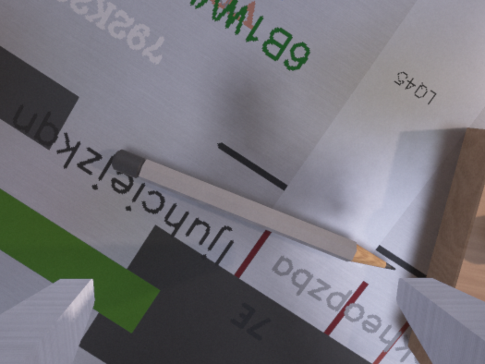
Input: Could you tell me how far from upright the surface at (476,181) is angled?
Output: 0 deg.
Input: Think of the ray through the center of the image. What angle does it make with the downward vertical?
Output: 11 deg.
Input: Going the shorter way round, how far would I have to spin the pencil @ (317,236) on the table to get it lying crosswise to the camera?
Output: 22 deg.
